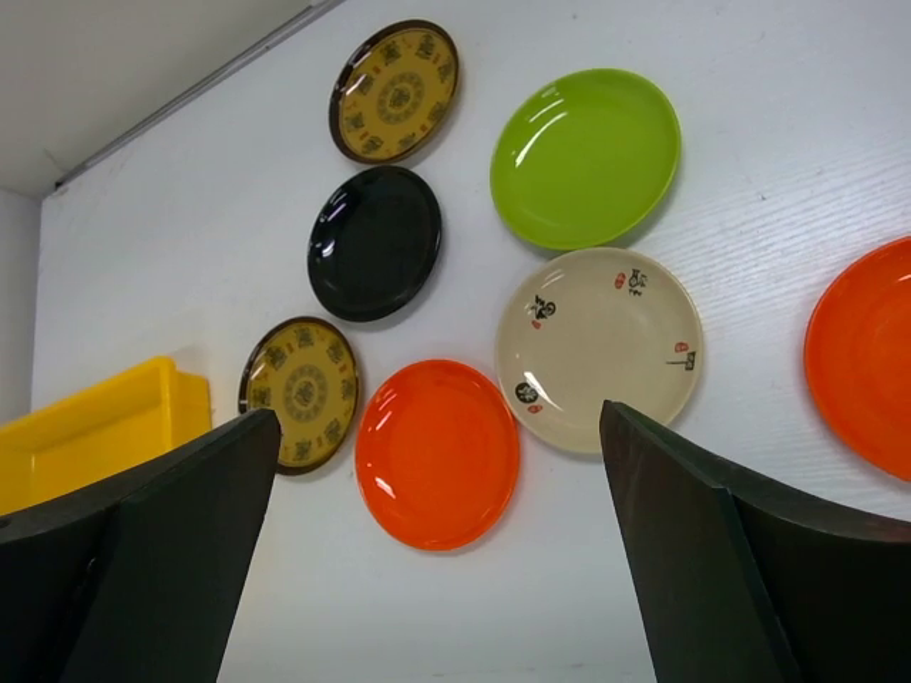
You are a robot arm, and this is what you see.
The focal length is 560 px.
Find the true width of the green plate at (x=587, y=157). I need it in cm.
15.0 cm
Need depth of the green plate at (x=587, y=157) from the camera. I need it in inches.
17.5 in
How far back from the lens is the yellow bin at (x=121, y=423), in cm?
66.5 cm
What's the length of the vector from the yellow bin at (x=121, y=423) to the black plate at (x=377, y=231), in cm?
40.5 cm
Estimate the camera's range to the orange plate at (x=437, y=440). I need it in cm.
46.2 cm
